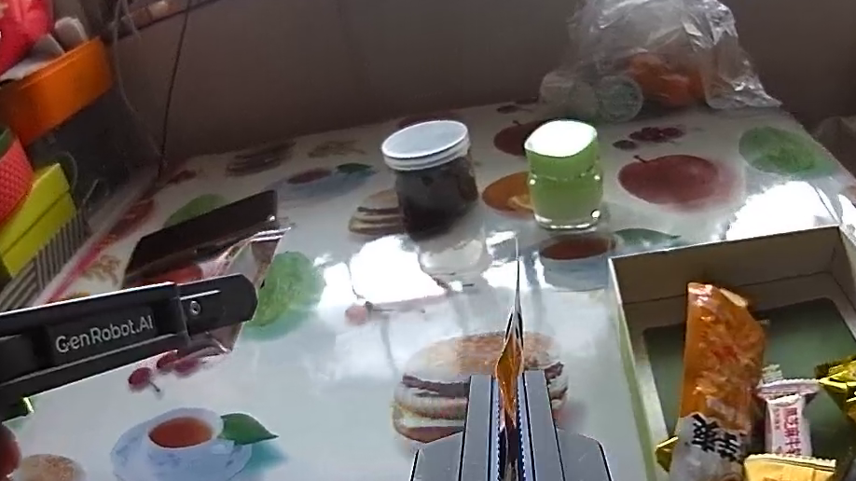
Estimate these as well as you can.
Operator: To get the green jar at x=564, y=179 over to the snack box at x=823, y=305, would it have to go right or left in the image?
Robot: right
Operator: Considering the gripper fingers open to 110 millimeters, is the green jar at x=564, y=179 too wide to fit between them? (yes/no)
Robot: no
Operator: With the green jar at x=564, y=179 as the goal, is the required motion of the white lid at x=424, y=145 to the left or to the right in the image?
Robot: right
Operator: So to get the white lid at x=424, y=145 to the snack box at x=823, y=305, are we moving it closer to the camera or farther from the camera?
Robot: closer
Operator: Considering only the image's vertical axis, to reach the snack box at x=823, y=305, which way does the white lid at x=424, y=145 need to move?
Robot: down
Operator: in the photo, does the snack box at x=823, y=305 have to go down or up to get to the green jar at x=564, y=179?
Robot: up
